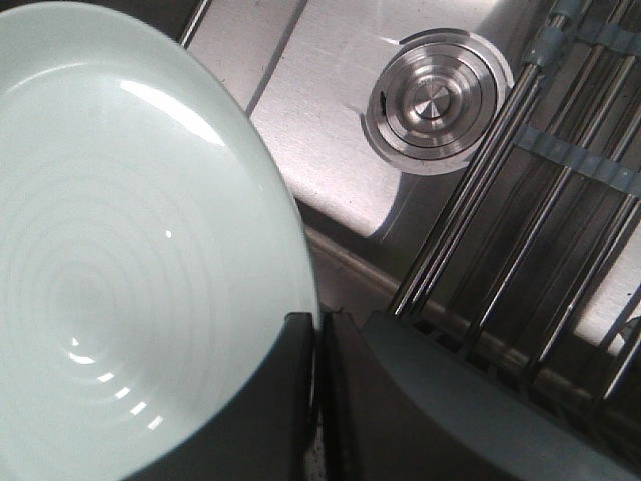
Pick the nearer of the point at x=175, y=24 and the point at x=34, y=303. The point at x=34, y=303
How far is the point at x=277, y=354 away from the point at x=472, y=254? About 374 mm
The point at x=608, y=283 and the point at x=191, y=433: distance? About 385 mm
